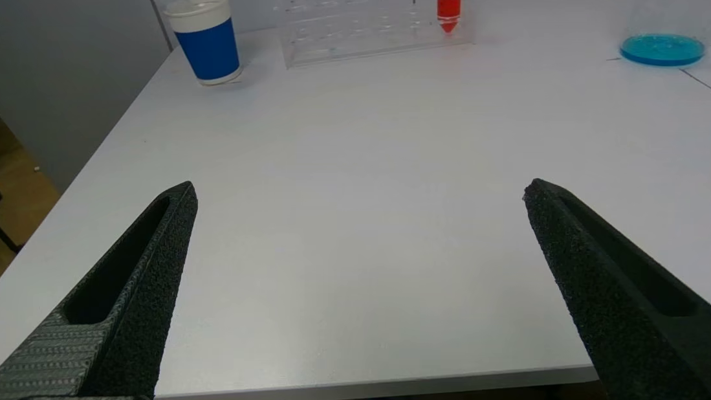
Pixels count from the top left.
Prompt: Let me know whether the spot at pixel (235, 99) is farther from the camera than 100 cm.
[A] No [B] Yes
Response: [A] No

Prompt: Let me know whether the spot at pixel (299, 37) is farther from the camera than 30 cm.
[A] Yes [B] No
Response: [A] Yes

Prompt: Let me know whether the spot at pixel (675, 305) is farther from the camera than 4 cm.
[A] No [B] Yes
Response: [B] Yes

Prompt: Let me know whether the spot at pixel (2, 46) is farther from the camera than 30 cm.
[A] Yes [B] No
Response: [A] Yes

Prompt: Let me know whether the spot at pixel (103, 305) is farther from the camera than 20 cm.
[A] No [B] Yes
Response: [A] No

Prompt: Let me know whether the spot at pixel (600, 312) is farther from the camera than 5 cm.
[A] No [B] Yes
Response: [B] Yes

